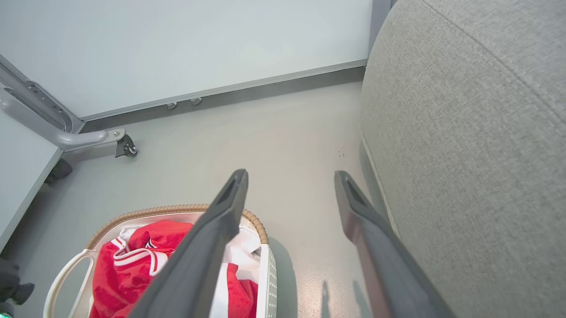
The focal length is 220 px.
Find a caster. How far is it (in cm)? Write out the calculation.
Location: (124, 148)
Opposite edges: (125, 134), (126, 156)
Apparent size = sqrt((126 - 125)^2 + (156 - 134)^2) = 22 px
Physical size: about 6.8 cm
Depth = focal length * physical size / apparent size = 220 * 6.8 / 22 = 68.0 cm
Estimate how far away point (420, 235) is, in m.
0.21
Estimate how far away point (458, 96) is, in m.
0.17
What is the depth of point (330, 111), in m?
0.63
